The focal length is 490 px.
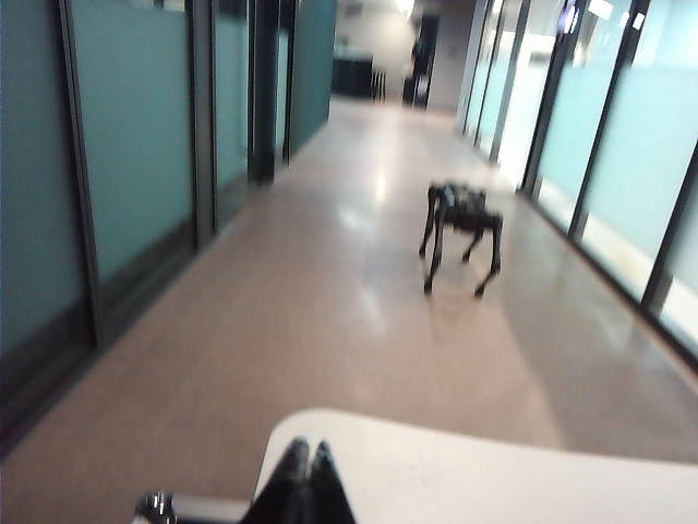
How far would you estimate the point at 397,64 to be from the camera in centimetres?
655.3

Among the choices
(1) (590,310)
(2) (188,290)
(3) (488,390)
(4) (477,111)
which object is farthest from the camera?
(4) (477,111)

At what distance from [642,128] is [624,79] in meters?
0.440

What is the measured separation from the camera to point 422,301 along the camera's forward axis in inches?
94.94

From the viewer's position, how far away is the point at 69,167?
1.569 m

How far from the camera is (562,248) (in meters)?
3.359

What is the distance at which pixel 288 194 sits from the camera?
12.895 ft

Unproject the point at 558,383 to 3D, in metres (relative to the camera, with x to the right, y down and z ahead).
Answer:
(0.758, 0.454, 1.879)

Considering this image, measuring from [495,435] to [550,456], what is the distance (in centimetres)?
123.6

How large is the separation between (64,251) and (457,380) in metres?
1.404

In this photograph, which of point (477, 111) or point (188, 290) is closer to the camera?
point (188, 290)

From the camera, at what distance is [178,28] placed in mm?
2398

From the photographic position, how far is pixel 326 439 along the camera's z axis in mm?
425

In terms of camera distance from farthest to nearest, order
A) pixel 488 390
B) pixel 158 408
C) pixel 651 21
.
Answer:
pixel 651 21
pixel 488 390
pixel 158 408

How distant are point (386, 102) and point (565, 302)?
4843mm

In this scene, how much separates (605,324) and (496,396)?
0.946 m

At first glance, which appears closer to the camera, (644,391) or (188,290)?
(644,391)

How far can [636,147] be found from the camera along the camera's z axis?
2760 millimetres

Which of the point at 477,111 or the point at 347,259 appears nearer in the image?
the point at 347,259

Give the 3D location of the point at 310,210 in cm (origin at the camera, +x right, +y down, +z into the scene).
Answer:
(-35.1, -38.9, 361.2)

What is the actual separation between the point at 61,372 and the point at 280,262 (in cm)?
129.1

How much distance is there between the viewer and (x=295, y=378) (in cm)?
175.4

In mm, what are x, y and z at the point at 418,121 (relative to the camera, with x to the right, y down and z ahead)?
(837, -1977, 6916)
